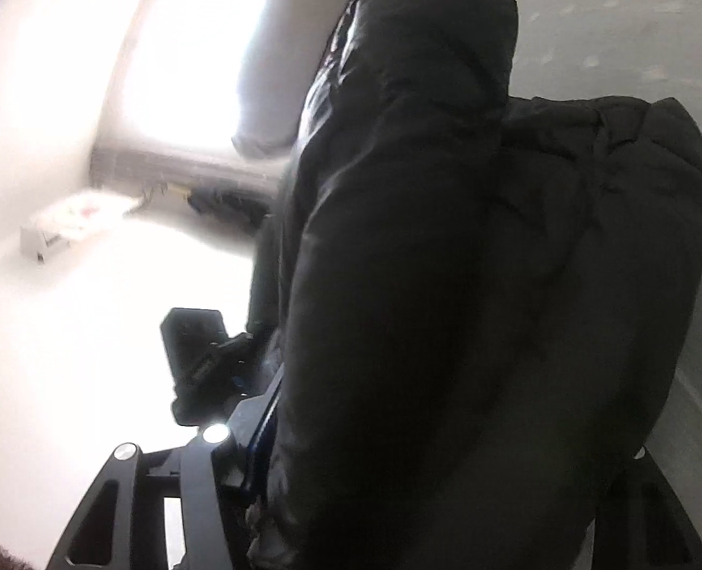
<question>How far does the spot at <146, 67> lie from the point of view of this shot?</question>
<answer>1.71m.</answer>
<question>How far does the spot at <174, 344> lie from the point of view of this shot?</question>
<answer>0.28m.</answer>
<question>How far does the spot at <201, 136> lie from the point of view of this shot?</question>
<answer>2.13m.</answer>
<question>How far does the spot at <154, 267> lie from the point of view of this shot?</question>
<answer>1.68m.</answer>
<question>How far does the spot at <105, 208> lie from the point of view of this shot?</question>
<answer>1.65m.</answer>
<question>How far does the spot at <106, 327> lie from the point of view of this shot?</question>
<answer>1.19m.</answer>
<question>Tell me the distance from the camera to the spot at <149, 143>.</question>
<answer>2.10m.</answer>
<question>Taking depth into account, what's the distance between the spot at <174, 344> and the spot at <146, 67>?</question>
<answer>2.64m.</answer>
